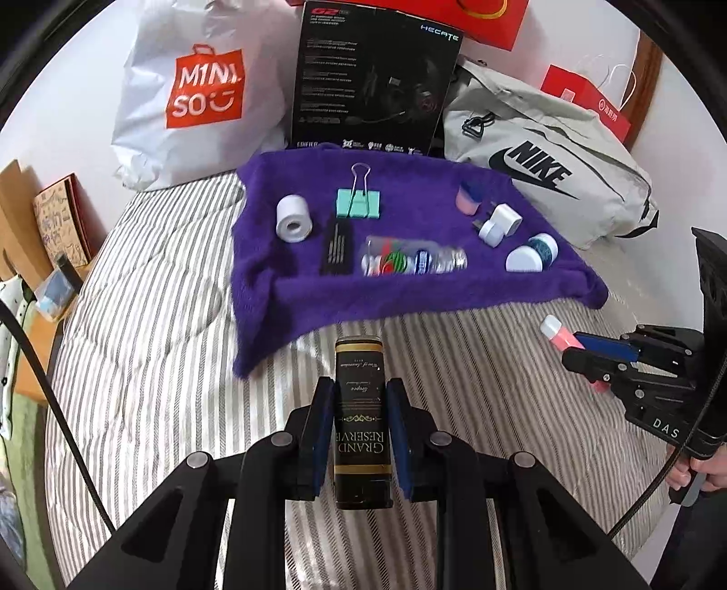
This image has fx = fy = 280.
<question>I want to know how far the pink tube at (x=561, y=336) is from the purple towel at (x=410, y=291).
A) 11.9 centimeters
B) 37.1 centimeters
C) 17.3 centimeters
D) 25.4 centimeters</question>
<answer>A</answer>
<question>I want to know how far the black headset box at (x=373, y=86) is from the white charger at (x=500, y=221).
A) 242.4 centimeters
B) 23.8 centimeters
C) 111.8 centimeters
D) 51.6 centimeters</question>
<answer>B</answer>
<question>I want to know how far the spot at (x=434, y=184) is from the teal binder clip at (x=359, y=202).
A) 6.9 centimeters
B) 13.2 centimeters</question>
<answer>B</answer>
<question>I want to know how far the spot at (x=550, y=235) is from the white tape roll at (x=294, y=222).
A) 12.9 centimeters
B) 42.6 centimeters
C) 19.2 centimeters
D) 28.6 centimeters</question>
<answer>D</answer>
